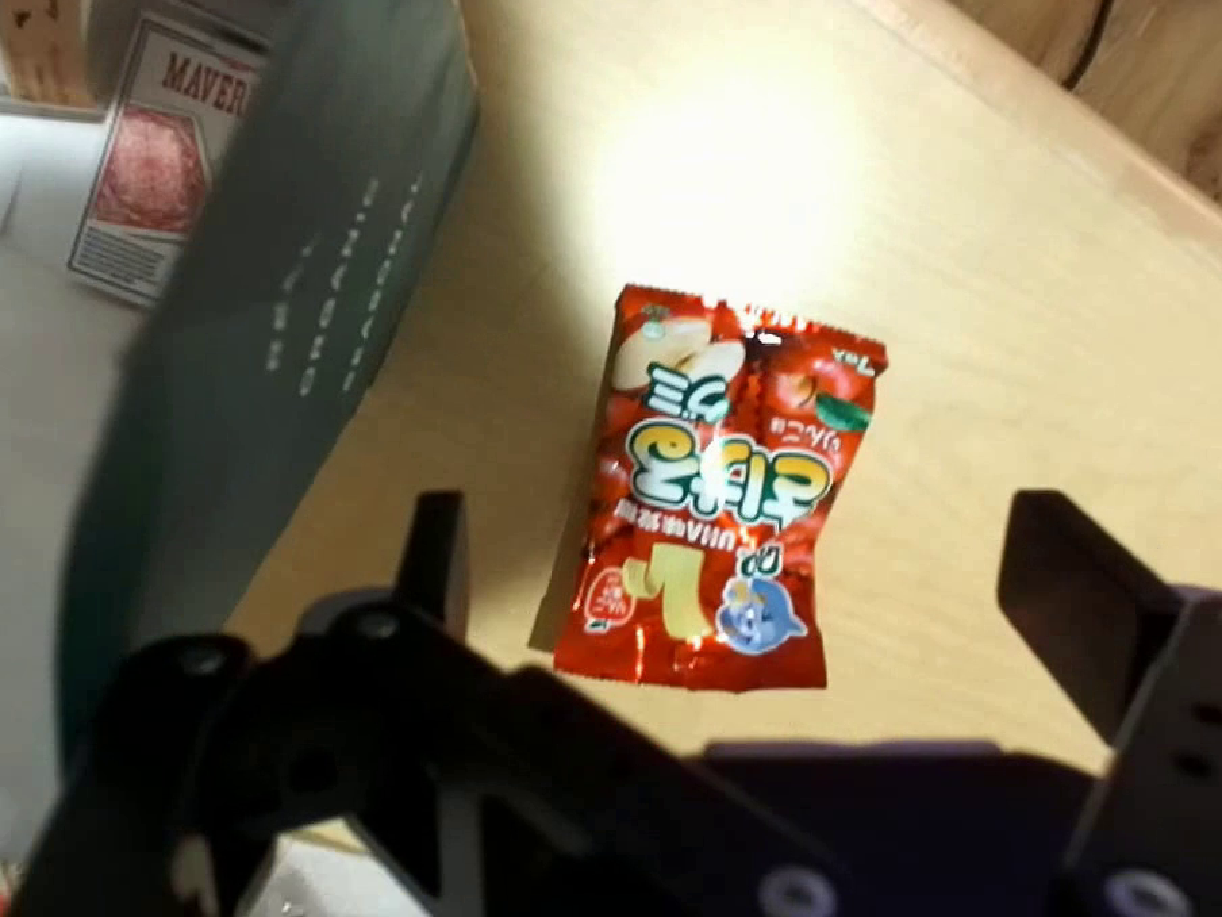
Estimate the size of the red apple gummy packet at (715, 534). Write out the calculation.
Physical size ~ 14.2 cm
Edge pixels: (687, 688), (757, 307)
Apparent size = sqrt((757 - 687)**2 + (688 - 307)**2) = 387 px
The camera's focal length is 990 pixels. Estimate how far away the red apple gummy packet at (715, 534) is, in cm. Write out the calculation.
Depth = focal length * physical size / apparent size = 990 * 14.2 / 387 = 36.3 cm
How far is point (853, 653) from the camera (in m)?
0.399
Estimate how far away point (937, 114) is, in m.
0.364
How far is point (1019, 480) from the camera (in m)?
0.394
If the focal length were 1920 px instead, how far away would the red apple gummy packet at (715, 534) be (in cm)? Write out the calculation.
Depth = focal length * physical size / apparent size = 1920 * 14.2 / 387 = 70.4 cm
